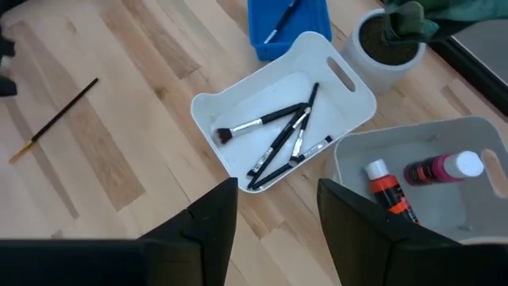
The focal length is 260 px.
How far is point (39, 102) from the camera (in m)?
0.393
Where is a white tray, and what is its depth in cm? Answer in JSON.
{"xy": [361, 98], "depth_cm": 32.6}
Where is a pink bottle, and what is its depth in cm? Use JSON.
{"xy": [436, 168], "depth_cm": 29.1}
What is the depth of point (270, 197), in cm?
35.6
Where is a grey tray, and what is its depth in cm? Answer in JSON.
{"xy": [476, 131], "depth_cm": 31.3}
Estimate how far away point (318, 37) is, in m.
0.330
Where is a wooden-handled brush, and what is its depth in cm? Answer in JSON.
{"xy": [53, 120], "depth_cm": 38.3}
